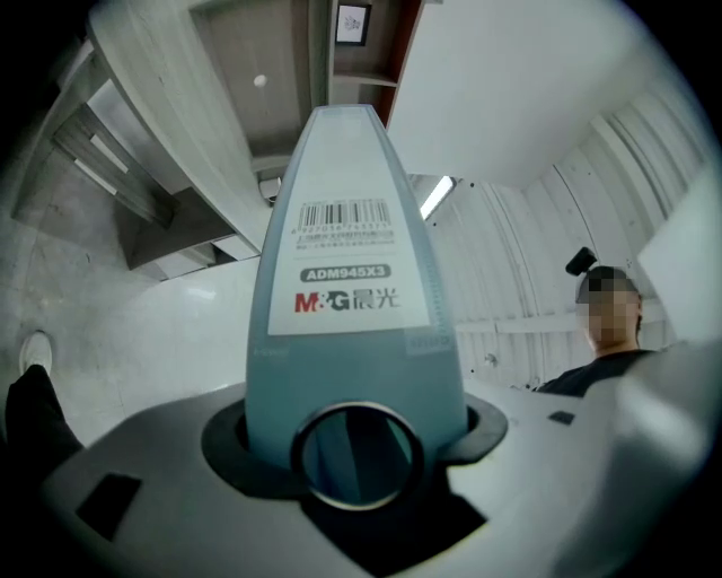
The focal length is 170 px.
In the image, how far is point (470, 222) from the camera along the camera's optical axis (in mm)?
2015

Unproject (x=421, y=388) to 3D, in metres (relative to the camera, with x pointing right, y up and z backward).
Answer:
(0.022, -0.036, -0.055)

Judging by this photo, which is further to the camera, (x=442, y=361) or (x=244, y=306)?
(x=244, y=306)

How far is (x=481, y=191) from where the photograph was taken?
67.16 inches

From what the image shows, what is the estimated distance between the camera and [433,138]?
0.718m

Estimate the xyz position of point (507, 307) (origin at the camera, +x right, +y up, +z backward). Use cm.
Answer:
(176.9, -22.6, -169.3)

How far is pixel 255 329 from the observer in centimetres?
6.2

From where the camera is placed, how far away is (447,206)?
2366mm

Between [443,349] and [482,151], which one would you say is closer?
[443,349]

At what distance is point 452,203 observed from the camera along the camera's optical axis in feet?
7.344

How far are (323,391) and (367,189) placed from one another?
106 mm

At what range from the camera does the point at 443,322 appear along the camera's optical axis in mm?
65

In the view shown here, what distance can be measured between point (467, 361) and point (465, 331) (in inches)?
21.75

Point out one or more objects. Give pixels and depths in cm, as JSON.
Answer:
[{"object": "box", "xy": [344, 295], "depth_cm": 6.9}]

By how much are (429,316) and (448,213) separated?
2937mm

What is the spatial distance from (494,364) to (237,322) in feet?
9.952

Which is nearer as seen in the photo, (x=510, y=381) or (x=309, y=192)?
(x=309, y=192)

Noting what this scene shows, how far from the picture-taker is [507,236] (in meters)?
1.549
